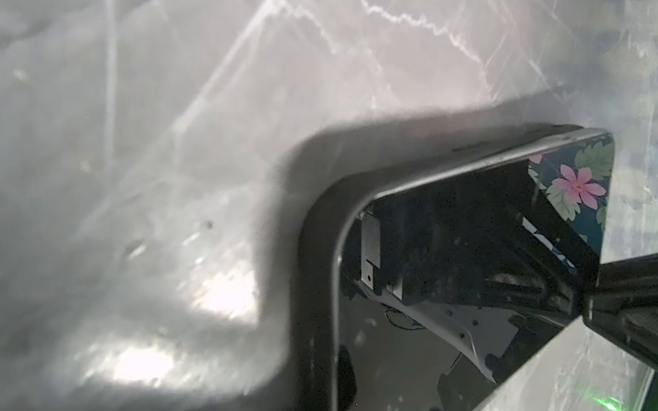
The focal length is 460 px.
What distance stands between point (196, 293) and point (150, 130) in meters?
0.026

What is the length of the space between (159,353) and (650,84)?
1.045ft

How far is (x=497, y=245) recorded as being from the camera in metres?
0.128

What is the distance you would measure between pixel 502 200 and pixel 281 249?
0.221ft

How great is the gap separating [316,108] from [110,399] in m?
0.057

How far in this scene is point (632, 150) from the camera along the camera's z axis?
26.6 cm

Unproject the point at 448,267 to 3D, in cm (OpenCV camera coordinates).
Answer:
(3.0, 1.4, 11.4)

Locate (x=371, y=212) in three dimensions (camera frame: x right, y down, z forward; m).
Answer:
(0.009, 0.001, 0.093)

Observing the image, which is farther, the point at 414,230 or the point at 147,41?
the point at 414,230

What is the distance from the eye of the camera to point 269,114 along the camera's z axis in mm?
84

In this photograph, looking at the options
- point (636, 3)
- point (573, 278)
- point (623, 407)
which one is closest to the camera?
point (573, 278)

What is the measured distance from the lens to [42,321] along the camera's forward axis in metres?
0.066

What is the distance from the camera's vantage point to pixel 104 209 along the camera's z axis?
69mm

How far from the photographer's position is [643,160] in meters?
0.290

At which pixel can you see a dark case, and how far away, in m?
[315,329], 0.094 m

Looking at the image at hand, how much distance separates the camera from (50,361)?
2.66 inches

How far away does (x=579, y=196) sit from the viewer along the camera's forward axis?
164 millimetres

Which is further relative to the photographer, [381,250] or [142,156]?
[381,250]
